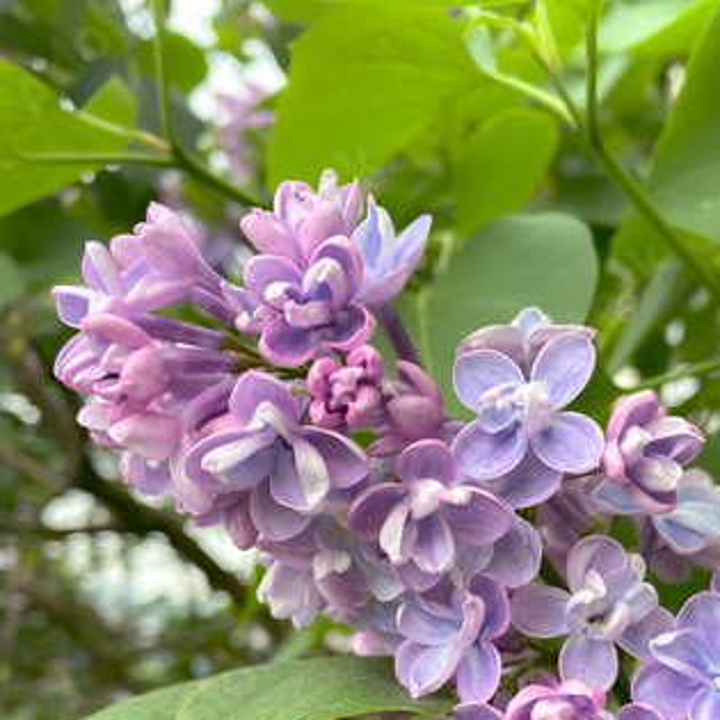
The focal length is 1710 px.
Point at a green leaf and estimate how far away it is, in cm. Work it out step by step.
Pixel: (501, 286)
Edge pixels: (417, 344), (588, 232)
Span in the image = √((588 − 417)² + (344 − 232)²) = 204 px
True span ≈ 3.3 cm
Distance from the camera = focal length × true span ÷ span in the image = 1710 × 3.3 ÷ 204 = 27.7 cm
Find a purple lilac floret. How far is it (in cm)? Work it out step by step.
Pixel: (526, 414)
Edge pixels: (508, 474), (549, 341)
Span in the image = √((549 − 508)² + (474 − 341)²) = 139 px
True span ≈ 1.8 cm
Distance from the camera = focal length × true span ÷ span in the image = 1710 × 1.8 ÷ 139 = 22.1 cm
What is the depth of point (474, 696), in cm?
21.5
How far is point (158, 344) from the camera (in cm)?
21.8
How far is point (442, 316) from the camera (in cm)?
27.8
